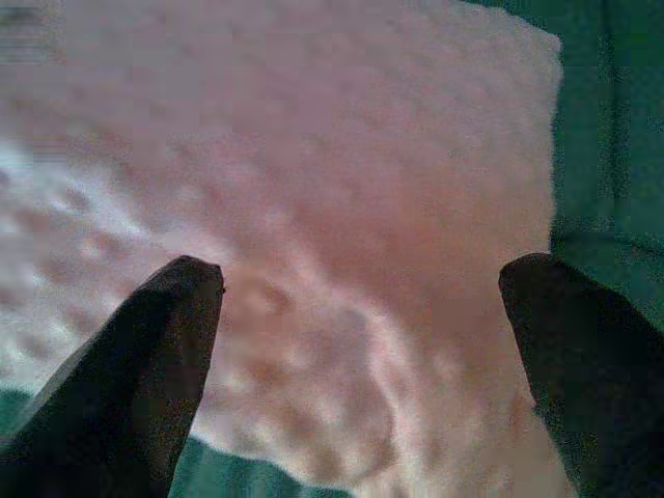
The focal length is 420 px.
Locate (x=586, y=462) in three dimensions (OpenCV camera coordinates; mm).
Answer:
(42, 35, 68)

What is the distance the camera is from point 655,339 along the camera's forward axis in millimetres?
63

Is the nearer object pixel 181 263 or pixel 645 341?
pixel 645 341

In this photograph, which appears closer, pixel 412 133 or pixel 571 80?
pixel 412 133

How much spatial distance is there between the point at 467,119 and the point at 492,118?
0.015m

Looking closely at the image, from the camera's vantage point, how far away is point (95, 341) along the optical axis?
0.220 feet

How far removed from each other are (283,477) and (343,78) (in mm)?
173

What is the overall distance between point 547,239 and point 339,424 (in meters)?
0.136

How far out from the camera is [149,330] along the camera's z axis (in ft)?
0.222

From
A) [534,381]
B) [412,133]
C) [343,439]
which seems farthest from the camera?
[412,133]

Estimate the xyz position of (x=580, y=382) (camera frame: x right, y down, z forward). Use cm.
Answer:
(4.3, 2.3, 7.1)

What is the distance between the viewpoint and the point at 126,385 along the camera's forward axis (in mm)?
60

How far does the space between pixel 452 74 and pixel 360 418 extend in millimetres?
174

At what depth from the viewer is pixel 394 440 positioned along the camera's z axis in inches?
5.30

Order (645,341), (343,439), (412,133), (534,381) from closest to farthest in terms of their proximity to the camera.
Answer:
(645,341), (534,381), (343,439), (412,133)

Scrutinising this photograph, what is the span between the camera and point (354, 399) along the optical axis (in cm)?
13.7

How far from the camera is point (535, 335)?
0.087 m

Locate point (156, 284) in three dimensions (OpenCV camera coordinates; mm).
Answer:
(-35, 8, 82)

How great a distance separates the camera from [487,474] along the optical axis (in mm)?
132

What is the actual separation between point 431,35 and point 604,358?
0.680 ft

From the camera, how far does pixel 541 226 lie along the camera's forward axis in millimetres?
202

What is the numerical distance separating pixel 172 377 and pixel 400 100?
17.1 centimetres

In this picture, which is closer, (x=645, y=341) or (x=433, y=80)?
(x=645, y=341)
